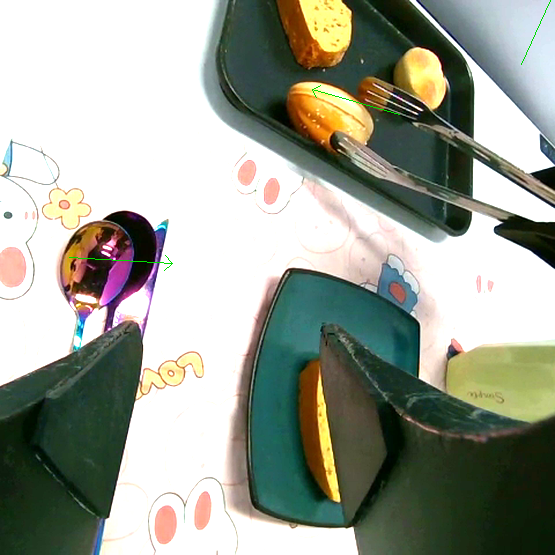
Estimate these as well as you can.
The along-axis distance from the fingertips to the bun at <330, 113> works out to 242 millimetres.
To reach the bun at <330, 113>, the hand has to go right.
